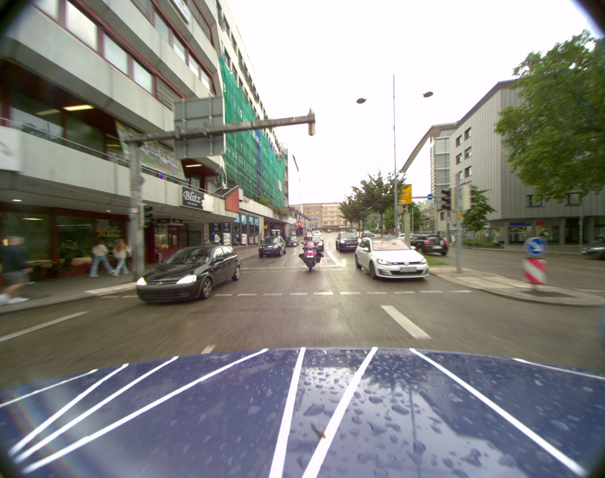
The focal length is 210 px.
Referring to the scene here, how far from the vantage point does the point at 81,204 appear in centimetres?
744

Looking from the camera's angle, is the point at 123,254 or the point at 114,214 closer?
the point at 123,254

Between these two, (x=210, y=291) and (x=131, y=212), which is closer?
(x=210, y=291)

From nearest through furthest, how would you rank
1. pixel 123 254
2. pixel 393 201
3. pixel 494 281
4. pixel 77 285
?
pixel 494 281, pixel 77 285, pixel 123 254, pixel 393 201

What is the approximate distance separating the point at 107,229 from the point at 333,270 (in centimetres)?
1166

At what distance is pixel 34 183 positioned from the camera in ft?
19.8

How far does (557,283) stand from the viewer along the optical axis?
646 centimetres

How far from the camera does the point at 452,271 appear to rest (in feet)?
27.5

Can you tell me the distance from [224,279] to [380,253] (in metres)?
5.54

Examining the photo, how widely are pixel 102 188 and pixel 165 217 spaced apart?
4595 millimetres

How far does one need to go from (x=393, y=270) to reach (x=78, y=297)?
9.85 metres

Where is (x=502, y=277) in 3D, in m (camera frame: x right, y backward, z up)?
(6.89, -7.37, -1.26)

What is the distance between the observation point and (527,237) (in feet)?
106

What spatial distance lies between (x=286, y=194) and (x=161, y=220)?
52074 mm

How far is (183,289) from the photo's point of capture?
503cm

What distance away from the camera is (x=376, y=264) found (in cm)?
713

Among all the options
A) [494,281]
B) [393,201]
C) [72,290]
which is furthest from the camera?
[393,201]

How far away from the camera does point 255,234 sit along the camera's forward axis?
2877 centimetres

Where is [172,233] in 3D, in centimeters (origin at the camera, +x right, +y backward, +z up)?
(-963, -1558, 62)

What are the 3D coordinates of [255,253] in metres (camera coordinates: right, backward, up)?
(-4.92, -21.49, -1.22)

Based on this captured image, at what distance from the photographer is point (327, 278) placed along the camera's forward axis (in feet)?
27.4

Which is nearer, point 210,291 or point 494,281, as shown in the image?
point 210,291

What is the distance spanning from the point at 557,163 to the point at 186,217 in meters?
27.5
